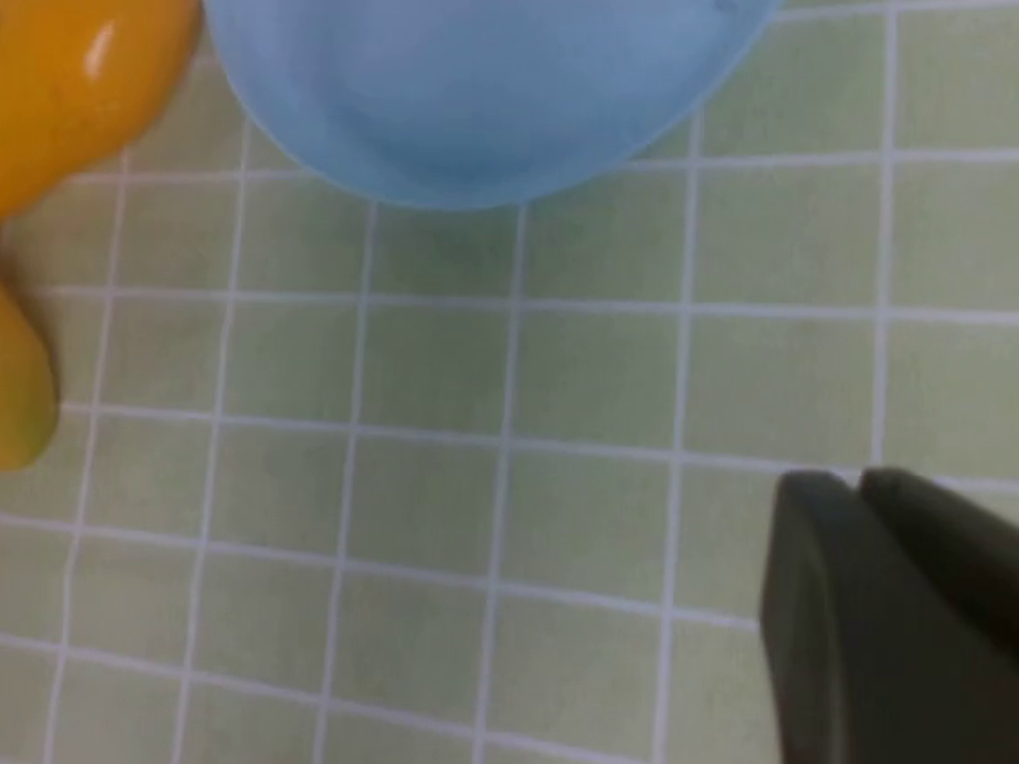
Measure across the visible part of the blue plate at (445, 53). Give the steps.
Physical span ≈ 16.0 cm
Edge pixels: (218, 54), (742, 54)
Span in the image = 742 - 218 = 524 px
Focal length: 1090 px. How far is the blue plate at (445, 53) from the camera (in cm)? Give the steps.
Distance = focal length * physical span / span in the image = 1090 * 16.0 / 524 = 33.3 cm
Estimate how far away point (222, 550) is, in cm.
34.0
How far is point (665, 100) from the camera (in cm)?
29.5
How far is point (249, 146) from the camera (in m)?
0.355
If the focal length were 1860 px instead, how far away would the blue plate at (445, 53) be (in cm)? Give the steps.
Distance = focal length * physical span / span in the image = 1860 * 16.0 / 524 = 56.8 cm
